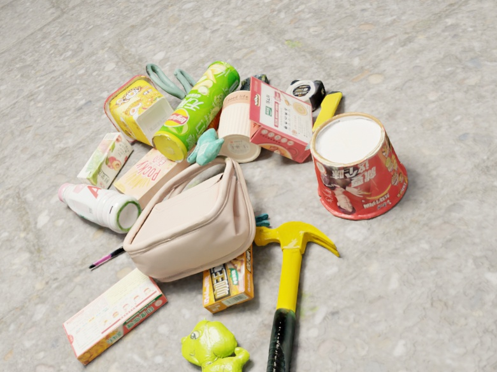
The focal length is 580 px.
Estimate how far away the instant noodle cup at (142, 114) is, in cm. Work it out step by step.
Opposite edges: (109, 95), (152, 146)
Physical size across the view ~ 13.2 cm
Size in pixels = sqrt((152 - 109)**2 + (146 - 95)**2) = 67 px
Depth = focal length * physical size / size in pixels = 580 * 13.2 / 67 = 114.3 cm
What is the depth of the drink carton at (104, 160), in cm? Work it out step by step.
Opposite edges: (123, 135), (89, 184)
Physical size across the view ~ 11.8 cm
Size in pixels = sqrt((123 - 89)**2 + (184 - 135)**2) = 60 px
Depth = focal length * physical size / size in pixels = 580 * 11.8 / 60 = 114.1 cm
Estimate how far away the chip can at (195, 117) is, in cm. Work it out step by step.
Opposite edges: (233, 66), (163, 154)
Physical size across the view ~ 21.3 cm
Size in pixels = sqrt((233 - 163)**2 + (154 - 66)**2) = 112 px
Depth = focal length * physical size / size in pixels = 580 * 21.3 / 112 = 110.3 cm
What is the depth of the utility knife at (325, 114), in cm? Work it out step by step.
Opposite edges: (334, 92), (316, 131)
Physical size across the view ~ 7.3 cm
Size in pixels = sqrt((334 - 316)**2 + (131 - 92)**2) = 43 px
Depth = focal length * physical size / size in pixels = 580 * 7.3 / 43 = 98.5 cm
